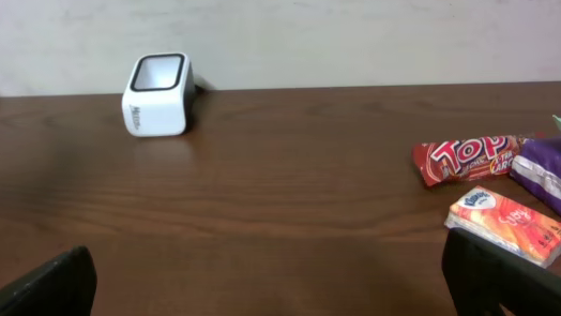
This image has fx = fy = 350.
Question: Report the longest visible dimension of the snack packet near <457, 160>. Report lengths in cm. Reply in plain English.
Answer: Roughly 10.5cm at its longest.

Question: Taking depth into account, what's the distance between the small orange packet near <529, 234> and the snack packet near <457, 160>? Report lengths in cm. Reply in plain English.
Answer: ~9.8cm

Question: Estimate the distance between the camera and the small orange packet near <529, 234>. Report lengths in cm. Reply in plain English.
Answer: Close to 26.4cm.

